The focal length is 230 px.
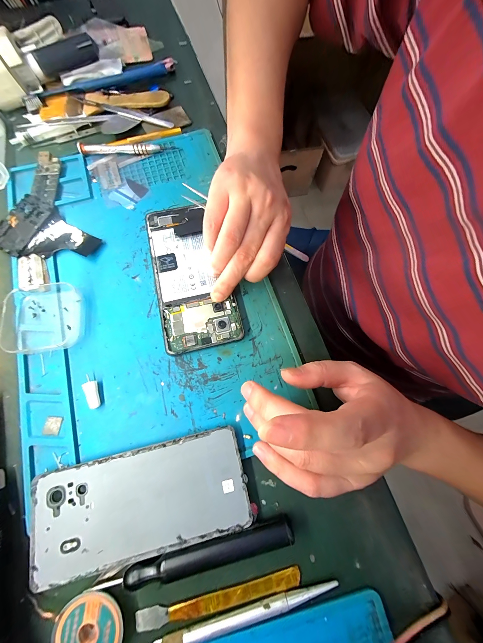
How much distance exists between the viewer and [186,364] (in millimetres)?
214

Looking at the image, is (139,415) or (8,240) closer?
(139,415)

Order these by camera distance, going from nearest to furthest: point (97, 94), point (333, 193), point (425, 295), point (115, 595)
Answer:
point (115, 595), point (425, 295), point (97, 94), point (333, 193)

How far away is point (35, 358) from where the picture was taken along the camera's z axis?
21.1 centimetres

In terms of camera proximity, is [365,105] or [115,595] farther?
[365,105]

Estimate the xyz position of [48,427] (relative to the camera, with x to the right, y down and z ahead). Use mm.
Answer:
(-163, 90, 193)

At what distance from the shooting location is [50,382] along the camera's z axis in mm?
207

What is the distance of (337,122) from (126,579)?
54.38 inches

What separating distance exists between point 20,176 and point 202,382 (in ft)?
1.07

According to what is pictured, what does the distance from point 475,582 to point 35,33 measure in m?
1.59

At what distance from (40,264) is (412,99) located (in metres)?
0.38

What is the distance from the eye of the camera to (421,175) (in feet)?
0.64

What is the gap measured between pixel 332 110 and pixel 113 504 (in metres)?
1.34

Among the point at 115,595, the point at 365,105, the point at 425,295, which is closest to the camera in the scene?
the point at 115,595

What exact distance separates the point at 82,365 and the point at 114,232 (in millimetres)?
146

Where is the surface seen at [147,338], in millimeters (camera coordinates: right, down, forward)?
(-91, 17, 221)

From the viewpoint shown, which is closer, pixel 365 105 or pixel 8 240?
pixel 8 240

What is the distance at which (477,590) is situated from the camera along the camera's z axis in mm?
696

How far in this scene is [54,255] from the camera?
23.9 centimetres

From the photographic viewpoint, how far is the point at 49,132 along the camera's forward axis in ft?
0.92

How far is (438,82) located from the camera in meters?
0.18

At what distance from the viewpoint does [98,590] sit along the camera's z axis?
16.0cm

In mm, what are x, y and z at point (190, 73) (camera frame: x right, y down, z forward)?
(-73, -356, 327)
